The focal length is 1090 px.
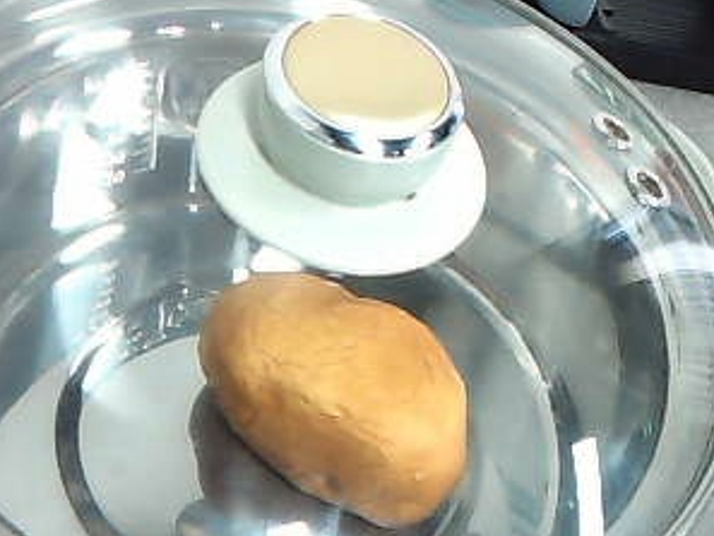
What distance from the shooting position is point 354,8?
0.36 meters

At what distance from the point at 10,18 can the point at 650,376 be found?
0.683 feet

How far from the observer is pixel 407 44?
263mm

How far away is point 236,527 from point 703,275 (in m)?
0.16

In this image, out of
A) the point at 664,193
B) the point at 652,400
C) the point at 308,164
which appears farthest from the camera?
the point at 664,193

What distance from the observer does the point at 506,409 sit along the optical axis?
0.39 m

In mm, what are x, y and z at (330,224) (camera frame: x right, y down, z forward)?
(-6, -10, 257)

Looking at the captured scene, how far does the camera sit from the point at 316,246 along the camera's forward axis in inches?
10.03

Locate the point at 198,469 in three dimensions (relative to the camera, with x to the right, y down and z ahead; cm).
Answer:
(-5.0, 6.5, 36.0)

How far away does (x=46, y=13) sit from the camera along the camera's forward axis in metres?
0.33

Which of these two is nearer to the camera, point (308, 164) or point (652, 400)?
point (308, 164)

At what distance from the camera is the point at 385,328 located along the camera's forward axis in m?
0.33

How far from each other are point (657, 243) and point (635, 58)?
0.991 feet

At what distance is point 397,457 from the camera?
12.41 inches

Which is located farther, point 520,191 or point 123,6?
point 520,191

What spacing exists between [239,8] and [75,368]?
0.13m

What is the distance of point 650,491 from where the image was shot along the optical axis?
10.84 inches

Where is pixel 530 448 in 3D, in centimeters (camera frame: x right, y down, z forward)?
(6.1, 6.4, 38.3)

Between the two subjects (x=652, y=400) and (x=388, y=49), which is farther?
(x=652, y=400)

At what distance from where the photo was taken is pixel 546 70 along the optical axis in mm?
356

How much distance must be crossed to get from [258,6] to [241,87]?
0.290 feet

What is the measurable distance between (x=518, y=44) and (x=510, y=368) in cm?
11.9

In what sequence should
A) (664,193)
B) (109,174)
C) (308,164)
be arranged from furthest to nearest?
1. (109,174)
2. (664,193)
3. (308,164)
